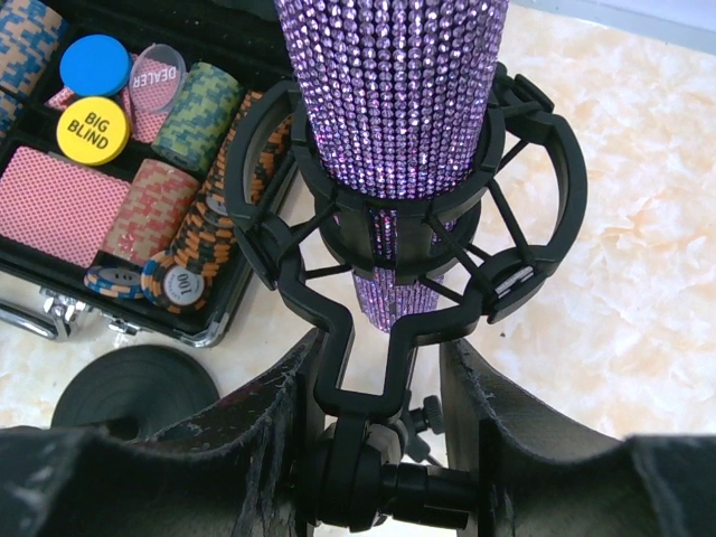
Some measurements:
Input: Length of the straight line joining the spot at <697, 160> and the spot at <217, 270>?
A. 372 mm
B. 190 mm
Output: A.
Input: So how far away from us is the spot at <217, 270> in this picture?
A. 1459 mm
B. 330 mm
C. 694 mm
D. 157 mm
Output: B.
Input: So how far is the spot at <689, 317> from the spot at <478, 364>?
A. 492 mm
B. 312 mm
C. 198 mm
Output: B.
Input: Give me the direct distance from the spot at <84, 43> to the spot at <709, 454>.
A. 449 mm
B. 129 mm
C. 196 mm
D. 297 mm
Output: A.
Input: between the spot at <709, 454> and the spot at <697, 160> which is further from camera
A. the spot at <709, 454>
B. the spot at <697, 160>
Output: B.
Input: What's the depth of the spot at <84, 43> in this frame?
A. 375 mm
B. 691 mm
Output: A.
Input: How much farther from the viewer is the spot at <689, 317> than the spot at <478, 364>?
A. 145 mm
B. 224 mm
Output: B.
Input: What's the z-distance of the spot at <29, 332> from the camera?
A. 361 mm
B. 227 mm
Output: A.
